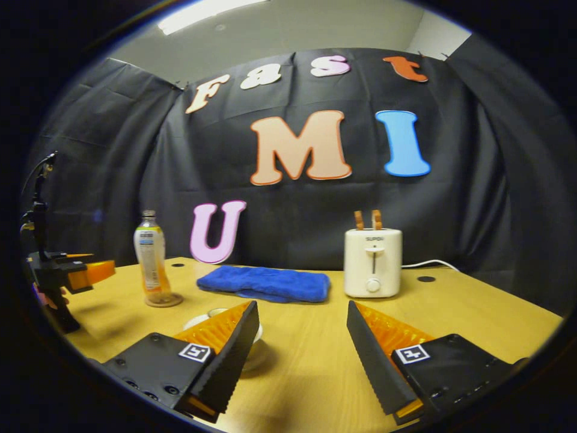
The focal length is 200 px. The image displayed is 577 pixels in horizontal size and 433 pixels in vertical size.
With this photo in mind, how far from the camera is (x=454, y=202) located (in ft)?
1.653

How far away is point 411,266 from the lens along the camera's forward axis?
1.884ft

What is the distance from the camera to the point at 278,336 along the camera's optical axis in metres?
0.260

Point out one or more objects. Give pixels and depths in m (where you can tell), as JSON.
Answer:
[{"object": "coaster", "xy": [164, 300], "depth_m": 0.338}, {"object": "teacup", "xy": [256, 345]}]

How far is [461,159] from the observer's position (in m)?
0.469

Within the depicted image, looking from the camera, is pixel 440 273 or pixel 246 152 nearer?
pixel 440 273

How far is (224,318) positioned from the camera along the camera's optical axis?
0.113m

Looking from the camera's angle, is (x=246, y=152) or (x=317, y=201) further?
(x=246, y=152)

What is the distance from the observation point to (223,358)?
0.065 m

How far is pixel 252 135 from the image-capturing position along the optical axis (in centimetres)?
78.3

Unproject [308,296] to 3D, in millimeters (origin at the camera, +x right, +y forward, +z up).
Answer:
(42, 400, -205)

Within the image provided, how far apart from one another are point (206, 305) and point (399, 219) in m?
0.658

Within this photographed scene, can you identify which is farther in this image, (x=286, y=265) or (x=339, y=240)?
(x=286, y=265)

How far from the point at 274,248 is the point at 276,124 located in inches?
23.53

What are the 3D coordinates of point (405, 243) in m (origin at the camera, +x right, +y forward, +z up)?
(0.413, 0.586, -0.107)

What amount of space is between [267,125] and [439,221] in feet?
2.660

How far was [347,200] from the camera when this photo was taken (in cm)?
66.7

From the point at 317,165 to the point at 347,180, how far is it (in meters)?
0.128
